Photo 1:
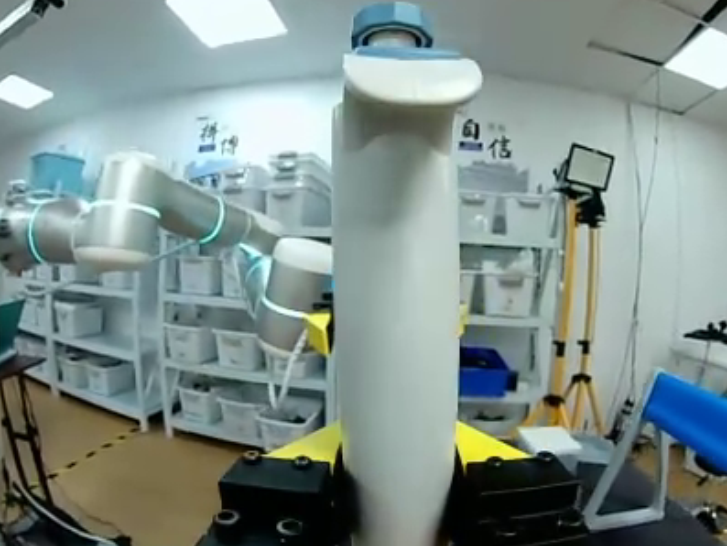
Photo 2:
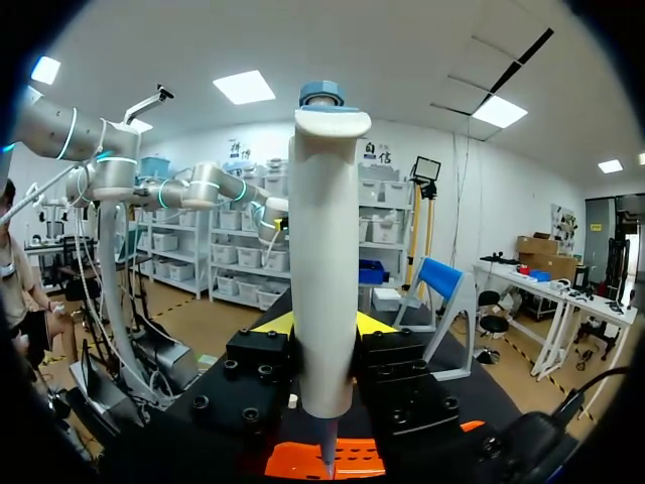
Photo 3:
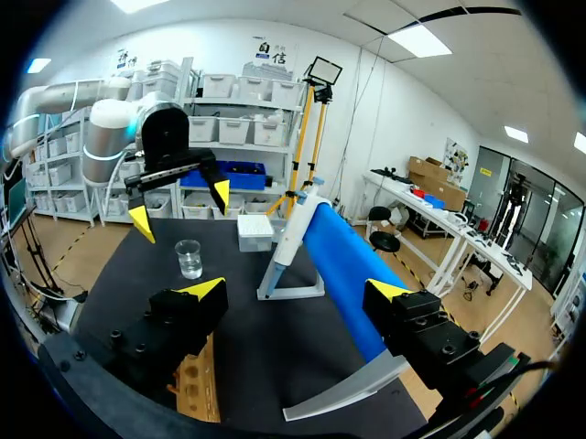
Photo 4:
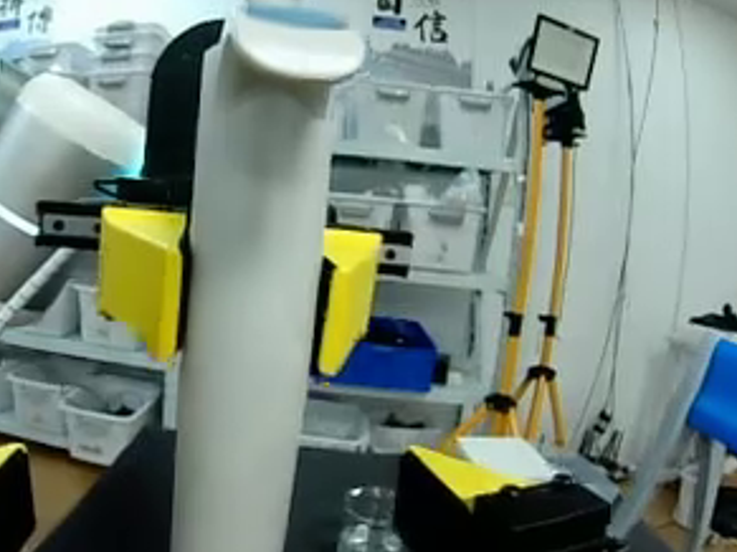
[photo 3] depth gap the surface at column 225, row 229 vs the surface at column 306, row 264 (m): 0.11
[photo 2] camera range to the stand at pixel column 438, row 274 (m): 0.50
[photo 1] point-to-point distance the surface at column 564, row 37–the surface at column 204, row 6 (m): 2.13
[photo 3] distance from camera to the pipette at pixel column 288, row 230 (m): 0.29
